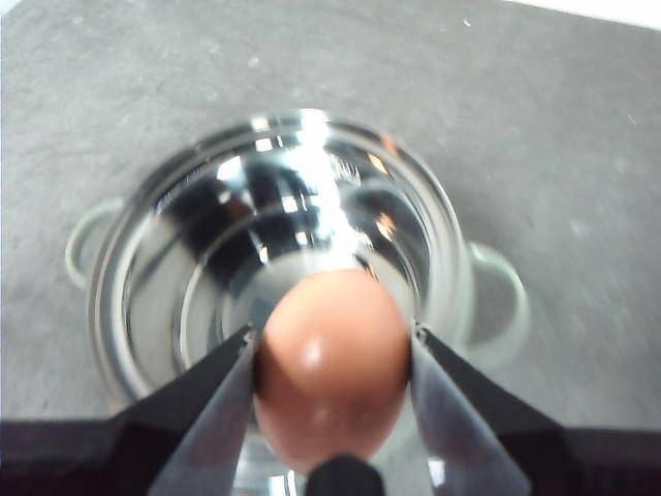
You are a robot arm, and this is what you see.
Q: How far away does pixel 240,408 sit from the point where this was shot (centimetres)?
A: Around 10.7 centimetres.
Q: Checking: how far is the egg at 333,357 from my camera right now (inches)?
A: It's roughly 4.3 inches from the lens.
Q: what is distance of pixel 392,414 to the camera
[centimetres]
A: 11.6 centimetres.
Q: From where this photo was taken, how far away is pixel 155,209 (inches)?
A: 12.8 inches, roughly.
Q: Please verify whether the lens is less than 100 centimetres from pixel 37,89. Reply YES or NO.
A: YES.
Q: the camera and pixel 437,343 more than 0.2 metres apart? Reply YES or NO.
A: NO.
